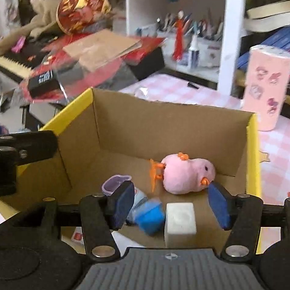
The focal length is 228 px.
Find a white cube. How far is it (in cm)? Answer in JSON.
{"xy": [180, 222], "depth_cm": 21.8}
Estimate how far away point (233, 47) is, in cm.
51.0
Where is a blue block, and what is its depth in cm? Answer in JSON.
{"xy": [151, 215], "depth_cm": 24.2}
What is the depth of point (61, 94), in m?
0.507
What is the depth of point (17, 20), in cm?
179.9
